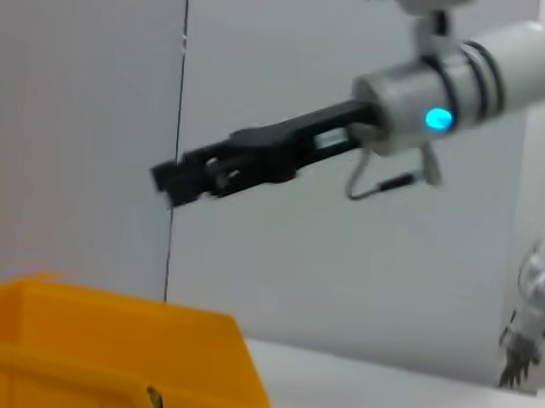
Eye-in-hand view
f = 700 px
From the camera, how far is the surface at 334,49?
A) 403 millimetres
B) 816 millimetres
B
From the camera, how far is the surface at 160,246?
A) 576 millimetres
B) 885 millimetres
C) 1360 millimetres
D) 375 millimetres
B
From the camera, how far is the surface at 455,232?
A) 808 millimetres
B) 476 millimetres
A
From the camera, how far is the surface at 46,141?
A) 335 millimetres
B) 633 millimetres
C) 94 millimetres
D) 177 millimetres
B
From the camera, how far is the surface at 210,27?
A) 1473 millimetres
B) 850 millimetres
B
